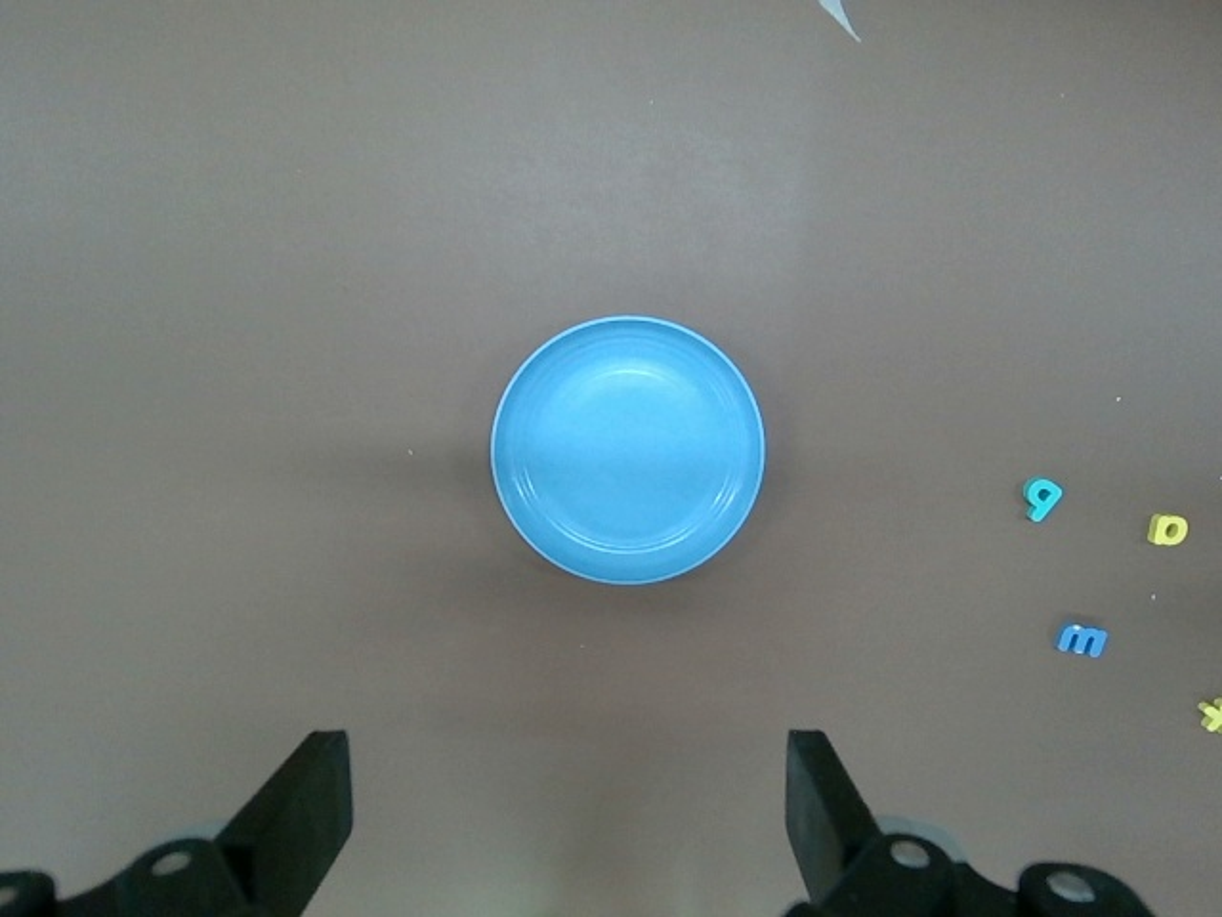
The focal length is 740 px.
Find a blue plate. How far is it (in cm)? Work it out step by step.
Position in the image: (631, 428)
Edges: (491, 450), (764, 450)
Size in the image = 764 - 491 = 273 px
Actual size ≈ 19.8 cm
Depth = focal length · actual size / size in the image = 740 · 19.8 / 273 = 53.7 cm
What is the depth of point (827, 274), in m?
0.537
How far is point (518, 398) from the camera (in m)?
0.531
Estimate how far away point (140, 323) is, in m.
0.533
